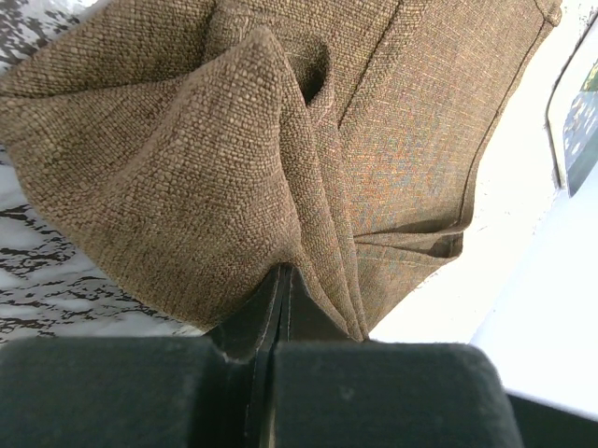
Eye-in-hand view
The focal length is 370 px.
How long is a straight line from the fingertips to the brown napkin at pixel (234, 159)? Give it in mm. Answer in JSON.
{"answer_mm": 71}

